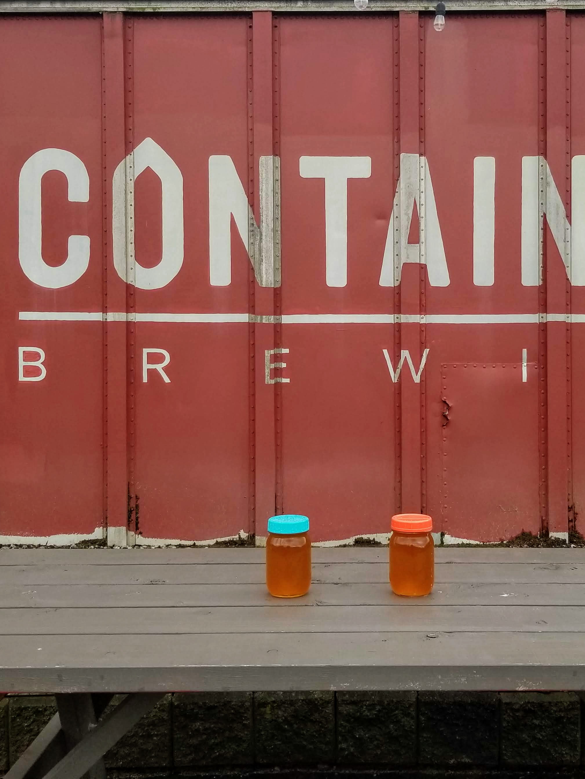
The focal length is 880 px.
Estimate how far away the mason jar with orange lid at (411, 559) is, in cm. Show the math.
Edge pixels: (412, 513), (412, 596)
Actual size ≈ 15.9 cm
Apparent size = 596 − 513 = 83 px
Distance from the camera = focal length × actual size / apparent size = 880 × 15.9 / 83 = 168.6 cm
